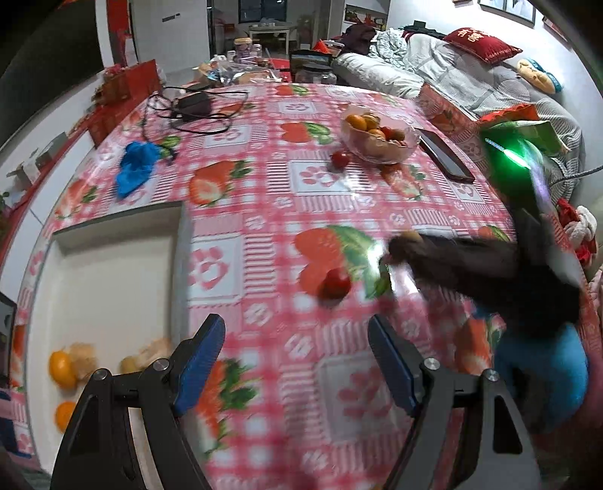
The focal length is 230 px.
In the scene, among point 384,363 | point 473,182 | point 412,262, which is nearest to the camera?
point 384,363

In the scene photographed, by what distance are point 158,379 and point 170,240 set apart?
17.4cm

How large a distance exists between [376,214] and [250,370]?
201 mm

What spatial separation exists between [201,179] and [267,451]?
294 mm

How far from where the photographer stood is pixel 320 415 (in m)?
0.139

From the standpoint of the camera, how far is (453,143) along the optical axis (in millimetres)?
389

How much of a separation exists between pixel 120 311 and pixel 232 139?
11.27 inches

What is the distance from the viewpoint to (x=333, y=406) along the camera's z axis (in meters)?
0.142

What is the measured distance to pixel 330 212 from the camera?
0.241 m

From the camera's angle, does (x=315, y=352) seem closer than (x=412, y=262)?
No

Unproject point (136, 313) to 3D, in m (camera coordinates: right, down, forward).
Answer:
(-0.142, 0.050, 0.166)

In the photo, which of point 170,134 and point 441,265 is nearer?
point 441,265

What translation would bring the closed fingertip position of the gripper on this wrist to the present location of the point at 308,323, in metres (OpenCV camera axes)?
(0.010, 0.017, 0.046)

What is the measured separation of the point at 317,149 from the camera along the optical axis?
12.18 inches

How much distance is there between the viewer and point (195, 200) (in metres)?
0.244

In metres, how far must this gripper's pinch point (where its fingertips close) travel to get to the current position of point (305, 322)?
0.050

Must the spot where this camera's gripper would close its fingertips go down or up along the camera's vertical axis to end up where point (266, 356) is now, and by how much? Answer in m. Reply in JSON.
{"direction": "down", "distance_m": 0.039}

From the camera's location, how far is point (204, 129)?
13.47 inches

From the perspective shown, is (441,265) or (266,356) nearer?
(441,265)

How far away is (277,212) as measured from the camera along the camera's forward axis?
9.32 inches

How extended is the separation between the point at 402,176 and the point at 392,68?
1887mm

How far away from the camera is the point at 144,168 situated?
26.3cm

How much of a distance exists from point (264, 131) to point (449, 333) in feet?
1.217

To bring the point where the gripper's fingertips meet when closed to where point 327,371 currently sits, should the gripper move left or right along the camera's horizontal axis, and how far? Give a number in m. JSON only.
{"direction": "right", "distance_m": 0.024}

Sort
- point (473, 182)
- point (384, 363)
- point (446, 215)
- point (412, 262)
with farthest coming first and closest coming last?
1. point (473, 182)
2. point (446, 215)
3. point (412, 262)
4. point (384, 363)

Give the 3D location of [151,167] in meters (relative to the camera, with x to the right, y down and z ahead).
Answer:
(-0.204, -0.127, 0.263)

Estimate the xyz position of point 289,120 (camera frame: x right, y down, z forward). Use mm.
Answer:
(-12, -246, 363)
